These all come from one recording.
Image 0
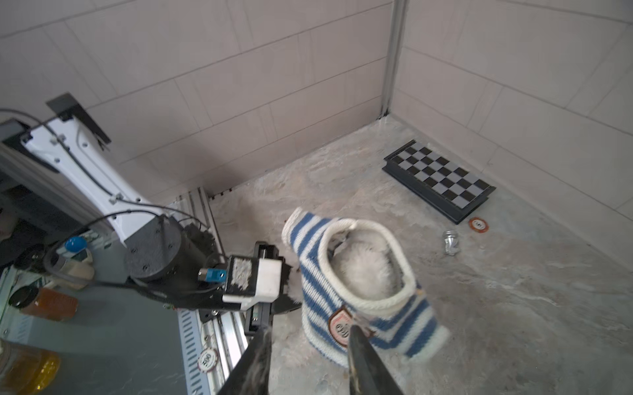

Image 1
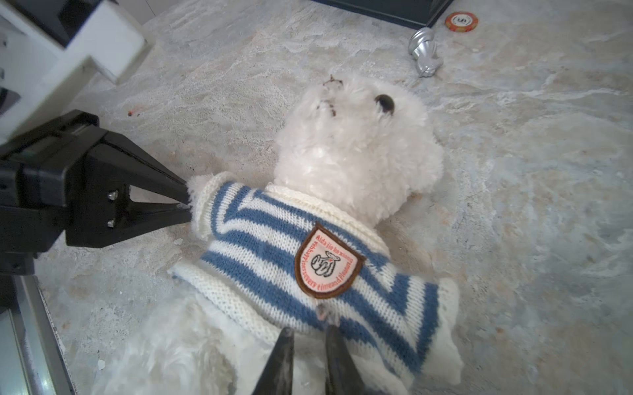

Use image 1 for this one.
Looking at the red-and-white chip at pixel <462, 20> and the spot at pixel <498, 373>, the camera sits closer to the spot at pixel <498, 373>.
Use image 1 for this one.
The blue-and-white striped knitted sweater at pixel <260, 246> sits 12.6 centimetres from the camera.
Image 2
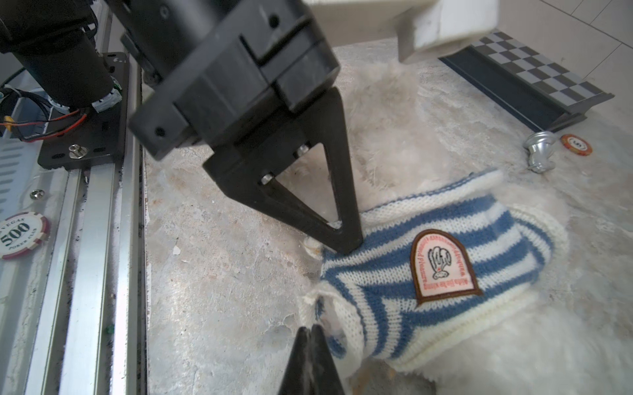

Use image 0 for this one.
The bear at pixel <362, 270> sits 21.6 centimetres from the camera.
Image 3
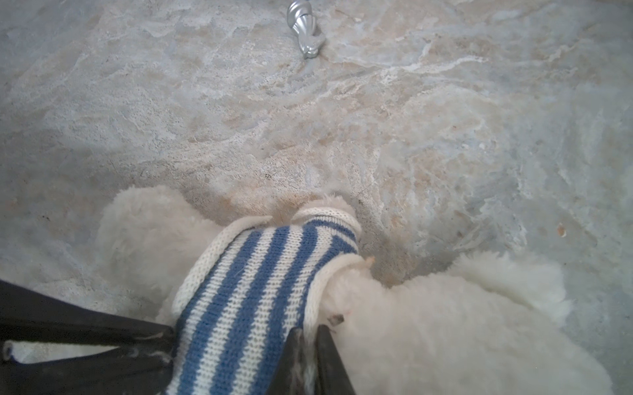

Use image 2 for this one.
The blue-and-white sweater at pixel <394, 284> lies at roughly 12.3 centimetres from the camera.
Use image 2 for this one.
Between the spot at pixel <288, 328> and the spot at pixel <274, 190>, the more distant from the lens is the spot at pixel <288, 328>.
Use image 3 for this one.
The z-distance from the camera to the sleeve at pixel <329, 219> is 14.8 centimetres.
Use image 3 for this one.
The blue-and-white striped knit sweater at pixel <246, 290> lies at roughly 10.6 centimetres from the camera.
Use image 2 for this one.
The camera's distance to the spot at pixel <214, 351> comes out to 16.5 centimetres.
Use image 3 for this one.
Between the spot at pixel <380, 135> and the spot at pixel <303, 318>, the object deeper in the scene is the spot at pixel <380, 135>.
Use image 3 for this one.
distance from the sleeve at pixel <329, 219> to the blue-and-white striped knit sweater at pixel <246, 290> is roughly 6.7 centimetres
